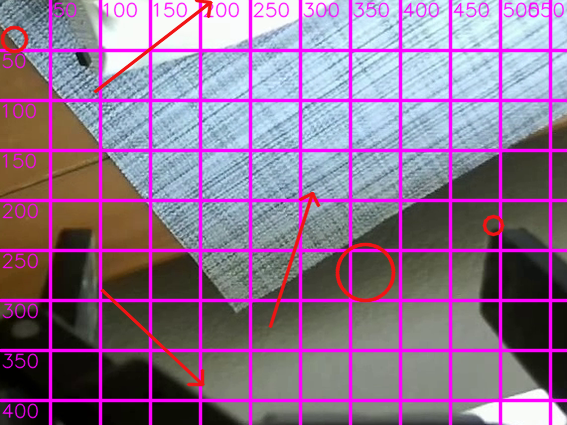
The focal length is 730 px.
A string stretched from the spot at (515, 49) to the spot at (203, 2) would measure 25 cm.
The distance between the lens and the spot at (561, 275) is 15 cm.
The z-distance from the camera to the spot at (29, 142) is 42 cm.
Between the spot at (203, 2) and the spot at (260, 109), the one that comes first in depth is the spot at (203, 2).
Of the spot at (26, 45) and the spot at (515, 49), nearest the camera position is the spot at (26, 45).
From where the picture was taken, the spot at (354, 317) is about 51 cm away.
